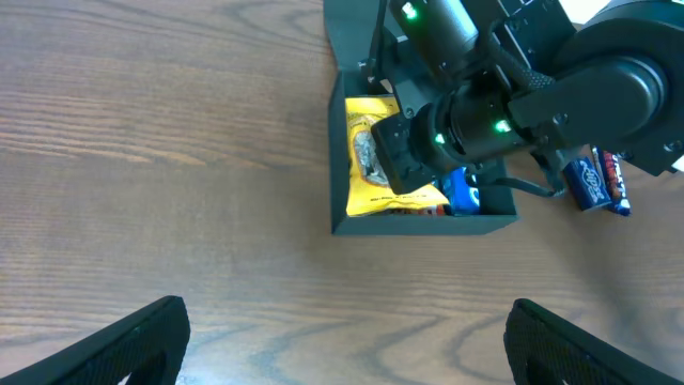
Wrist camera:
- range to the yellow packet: 34.1 cm
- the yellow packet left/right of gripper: right
